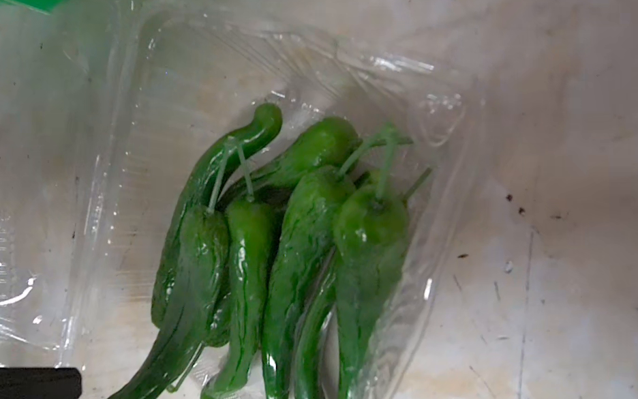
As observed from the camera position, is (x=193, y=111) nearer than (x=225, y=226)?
No

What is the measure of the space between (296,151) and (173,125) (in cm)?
9.9

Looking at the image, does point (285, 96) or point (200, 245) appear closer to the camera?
point (200, 245)

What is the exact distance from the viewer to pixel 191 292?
0.167 metres

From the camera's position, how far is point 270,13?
8.35 inches

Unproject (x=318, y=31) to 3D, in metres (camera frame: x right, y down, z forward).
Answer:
(-0.001, -0.062, 0.200)

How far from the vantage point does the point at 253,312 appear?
0.167 metres

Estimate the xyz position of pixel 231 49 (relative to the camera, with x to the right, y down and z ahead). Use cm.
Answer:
(-4.2, -6.3, 22.2)

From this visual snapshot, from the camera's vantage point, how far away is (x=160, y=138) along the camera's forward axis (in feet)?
0.805

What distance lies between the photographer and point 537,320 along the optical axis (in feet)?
0.494

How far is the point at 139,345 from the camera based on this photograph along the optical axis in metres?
0.246

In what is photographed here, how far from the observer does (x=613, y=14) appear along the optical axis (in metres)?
0.149

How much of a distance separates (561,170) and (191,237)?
0.124 meters

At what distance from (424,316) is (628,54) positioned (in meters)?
0.095

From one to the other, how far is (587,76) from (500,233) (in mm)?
49

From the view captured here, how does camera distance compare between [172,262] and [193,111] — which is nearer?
[172,262]

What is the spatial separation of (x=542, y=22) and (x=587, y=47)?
0.015 metres

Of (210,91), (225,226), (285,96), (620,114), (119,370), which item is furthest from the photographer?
(119,370)

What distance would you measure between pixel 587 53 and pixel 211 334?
0.505 ft

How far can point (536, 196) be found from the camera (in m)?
0.155

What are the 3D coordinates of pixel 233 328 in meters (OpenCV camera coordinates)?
(-0.034, 0.047, 0.172)

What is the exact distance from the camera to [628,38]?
0.147 meters

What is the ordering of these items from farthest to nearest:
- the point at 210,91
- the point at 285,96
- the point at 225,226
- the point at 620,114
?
the point at 210,91
the point at 285,96
the point at 225,226
the point at 620,114
